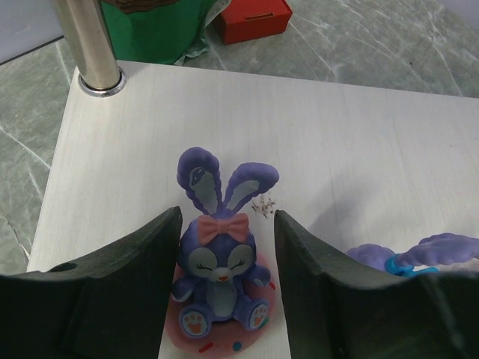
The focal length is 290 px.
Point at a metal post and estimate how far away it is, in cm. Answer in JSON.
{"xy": [80, 16], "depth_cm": 15.1}
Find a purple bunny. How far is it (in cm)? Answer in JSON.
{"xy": [217, 257], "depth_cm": 12.0}
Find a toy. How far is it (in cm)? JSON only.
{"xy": [446, 248], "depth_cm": 10.0}
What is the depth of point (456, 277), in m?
0.03
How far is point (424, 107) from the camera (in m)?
0.25
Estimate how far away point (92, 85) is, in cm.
19.5
